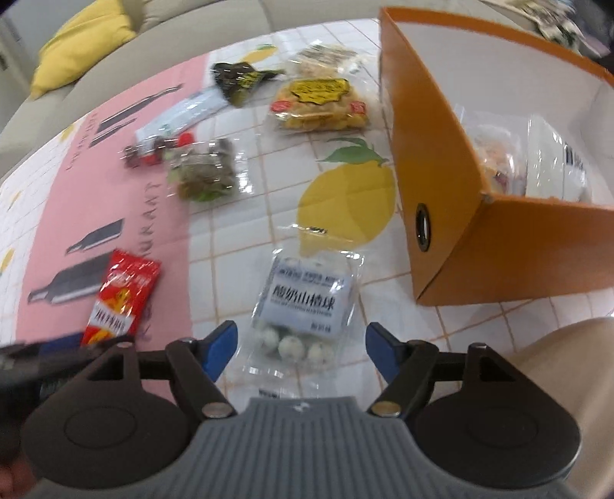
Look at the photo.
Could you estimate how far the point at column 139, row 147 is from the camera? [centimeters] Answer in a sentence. Seen from the camera, the point at column 139, row 147 lies at a depth of 26.3 cm.
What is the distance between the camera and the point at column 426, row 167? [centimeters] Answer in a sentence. From the lens, the point at column 426, row 167 is about 13.7 cm away.
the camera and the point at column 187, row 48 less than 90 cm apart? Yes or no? yes
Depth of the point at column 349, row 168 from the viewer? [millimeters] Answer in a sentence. In camera coordinates, the point at column 349, row 168 has a depth of 237 mm.
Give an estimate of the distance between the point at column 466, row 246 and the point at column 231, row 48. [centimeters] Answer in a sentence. The vector from the point at column 466, row 246 to the point at column 231, row 48 has a length of 52.2 cm.
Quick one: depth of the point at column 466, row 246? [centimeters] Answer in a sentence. The depth of the point at column 466, row 246 is 10.4 cm.
